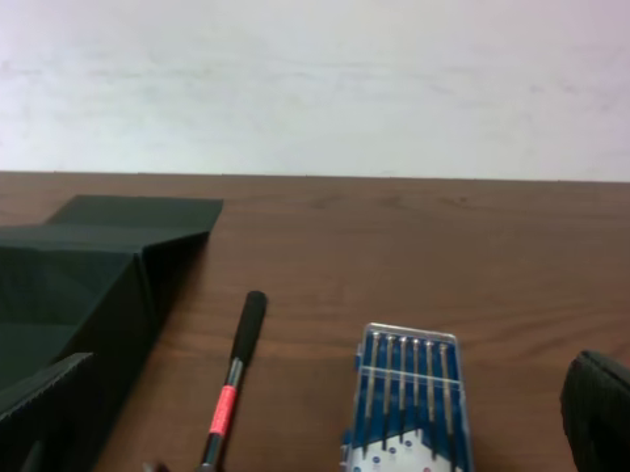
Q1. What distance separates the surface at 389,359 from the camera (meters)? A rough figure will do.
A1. 0.31m from the camera.

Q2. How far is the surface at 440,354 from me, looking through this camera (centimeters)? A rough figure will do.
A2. 32cm, roughly.

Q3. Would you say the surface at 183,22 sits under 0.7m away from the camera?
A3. Yes

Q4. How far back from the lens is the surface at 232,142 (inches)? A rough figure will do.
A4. 24in, roughly.

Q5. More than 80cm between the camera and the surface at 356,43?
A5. No

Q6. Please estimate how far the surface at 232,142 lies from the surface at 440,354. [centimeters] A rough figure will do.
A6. About 42cm apart.

